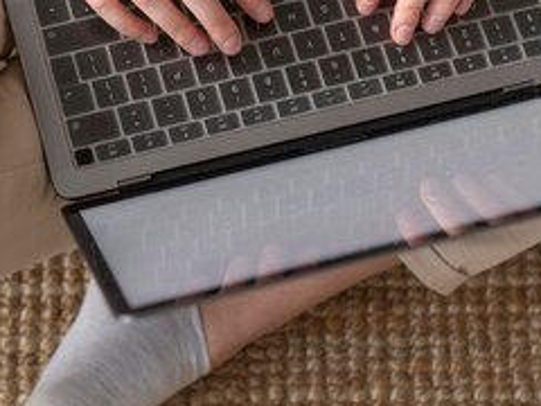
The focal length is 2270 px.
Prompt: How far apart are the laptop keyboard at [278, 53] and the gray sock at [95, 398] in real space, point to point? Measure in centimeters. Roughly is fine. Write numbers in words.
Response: twenty-six centimetres

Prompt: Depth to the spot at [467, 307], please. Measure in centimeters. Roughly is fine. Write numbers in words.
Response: one hundred forty-one centimetres

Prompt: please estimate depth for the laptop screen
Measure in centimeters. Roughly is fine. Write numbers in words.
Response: one hundred eleven centimetres

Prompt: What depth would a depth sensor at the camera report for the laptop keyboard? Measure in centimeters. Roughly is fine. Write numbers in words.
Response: one hundred nineteen centimetres

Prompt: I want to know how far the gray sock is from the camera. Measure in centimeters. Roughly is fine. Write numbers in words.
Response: one hundred thirty-two centimetres

